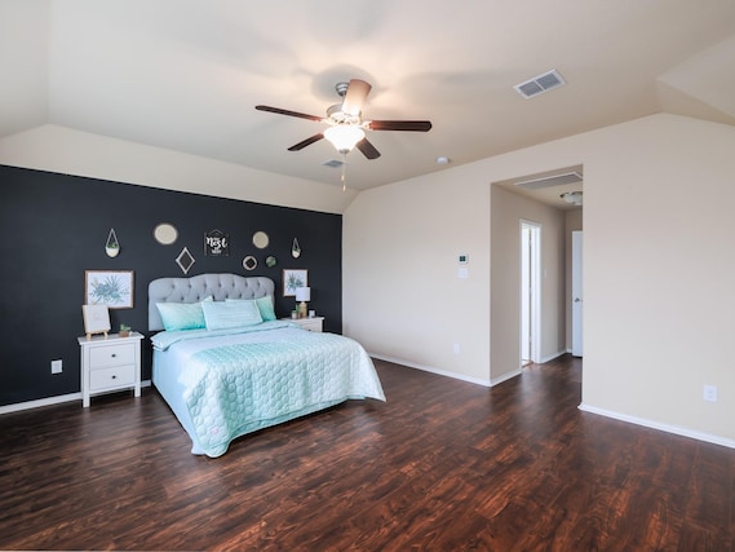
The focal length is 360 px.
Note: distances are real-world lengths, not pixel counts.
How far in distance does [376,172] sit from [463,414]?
3.23 meters

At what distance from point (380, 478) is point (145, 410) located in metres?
2.60

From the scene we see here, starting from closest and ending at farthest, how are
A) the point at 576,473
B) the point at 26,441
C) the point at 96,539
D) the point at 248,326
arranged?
the point at 96,539 → the point at 576,473 → the point at 26,441 → the point at 248,326

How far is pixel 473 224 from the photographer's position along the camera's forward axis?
4.51m

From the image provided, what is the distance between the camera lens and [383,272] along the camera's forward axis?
575 centimetres

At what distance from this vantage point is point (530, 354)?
5.64 metres

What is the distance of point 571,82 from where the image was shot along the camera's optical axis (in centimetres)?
259

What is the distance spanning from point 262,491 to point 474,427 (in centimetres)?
188

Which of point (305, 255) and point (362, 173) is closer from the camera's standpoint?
point (362, 173)

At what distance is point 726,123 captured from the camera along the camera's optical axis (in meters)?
2.78

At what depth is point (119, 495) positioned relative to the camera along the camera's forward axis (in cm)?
223

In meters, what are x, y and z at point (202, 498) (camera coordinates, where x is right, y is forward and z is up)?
(-1.01, 2.22, -1.36)

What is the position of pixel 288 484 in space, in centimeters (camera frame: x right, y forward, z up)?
(-52, 238, -137)

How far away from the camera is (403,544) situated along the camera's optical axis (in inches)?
72.5

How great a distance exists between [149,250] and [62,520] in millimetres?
3124

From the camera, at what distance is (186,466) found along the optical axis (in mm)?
2587

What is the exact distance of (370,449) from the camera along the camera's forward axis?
9.32ft

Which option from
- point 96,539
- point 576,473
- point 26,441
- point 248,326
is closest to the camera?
point 96,539

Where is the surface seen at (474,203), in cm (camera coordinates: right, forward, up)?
(134, 449, 90)

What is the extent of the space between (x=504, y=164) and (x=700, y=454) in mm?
3158

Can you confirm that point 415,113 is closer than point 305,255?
Yes

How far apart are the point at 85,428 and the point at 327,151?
11.7ft
